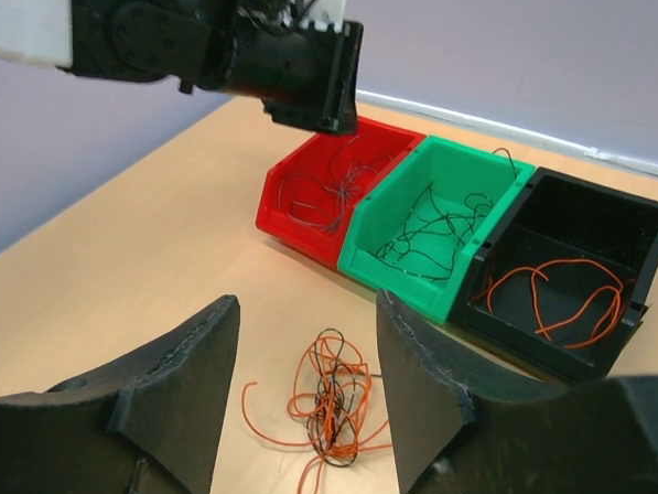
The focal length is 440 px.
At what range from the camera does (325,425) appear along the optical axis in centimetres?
34.1

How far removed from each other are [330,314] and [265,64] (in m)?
0.238

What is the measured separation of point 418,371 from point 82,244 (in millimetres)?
585

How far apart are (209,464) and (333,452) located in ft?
0.820

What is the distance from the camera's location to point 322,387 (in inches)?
14.98

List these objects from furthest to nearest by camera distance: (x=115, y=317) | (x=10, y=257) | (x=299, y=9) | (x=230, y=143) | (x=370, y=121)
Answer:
(x=230, y=143) > (x=10, y=257) > (x=370, y=121) > (x=115, y=317) > (x=299, y=9)

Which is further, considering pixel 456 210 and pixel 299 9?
pixel 456 210

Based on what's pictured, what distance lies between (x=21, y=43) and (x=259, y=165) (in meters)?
0.414

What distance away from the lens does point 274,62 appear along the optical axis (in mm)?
314

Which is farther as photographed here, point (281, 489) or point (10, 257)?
point (10, 257)

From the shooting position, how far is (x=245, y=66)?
11.61 inches

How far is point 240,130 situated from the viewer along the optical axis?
0.708 metres

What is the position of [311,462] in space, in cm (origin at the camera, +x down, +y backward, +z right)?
(16.8, -33.9, -1.4)

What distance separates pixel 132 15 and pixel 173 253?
332 mm

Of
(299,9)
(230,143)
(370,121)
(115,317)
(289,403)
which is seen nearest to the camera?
(299,9)

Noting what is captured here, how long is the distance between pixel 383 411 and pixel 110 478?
0.323 metres

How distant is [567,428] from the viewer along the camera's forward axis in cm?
4.2

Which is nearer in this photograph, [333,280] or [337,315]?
[337,315]

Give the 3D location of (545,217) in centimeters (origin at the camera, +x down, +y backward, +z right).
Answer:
(-3.0, -44.6, 22.0)

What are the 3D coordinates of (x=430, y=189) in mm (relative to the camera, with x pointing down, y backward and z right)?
(-68, -514, 119)

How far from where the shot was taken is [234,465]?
345 mm

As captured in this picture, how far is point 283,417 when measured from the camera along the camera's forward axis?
36.8 cm

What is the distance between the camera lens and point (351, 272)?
1.398 ft
